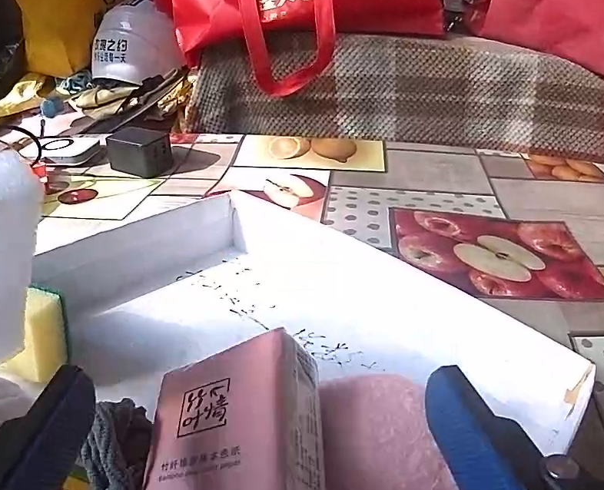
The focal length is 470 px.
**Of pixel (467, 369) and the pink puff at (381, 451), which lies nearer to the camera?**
the pink puff at (381, 451)

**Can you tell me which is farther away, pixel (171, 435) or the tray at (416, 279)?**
the tray at (416, 279)

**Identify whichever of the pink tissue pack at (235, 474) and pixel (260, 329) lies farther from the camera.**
pixel (260, 329)

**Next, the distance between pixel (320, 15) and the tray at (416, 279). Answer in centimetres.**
44.2 cm

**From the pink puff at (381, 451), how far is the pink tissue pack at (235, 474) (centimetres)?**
4.9 cm

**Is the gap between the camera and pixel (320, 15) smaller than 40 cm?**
no

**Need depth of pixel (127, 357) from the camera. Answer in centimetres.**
22.9 cm

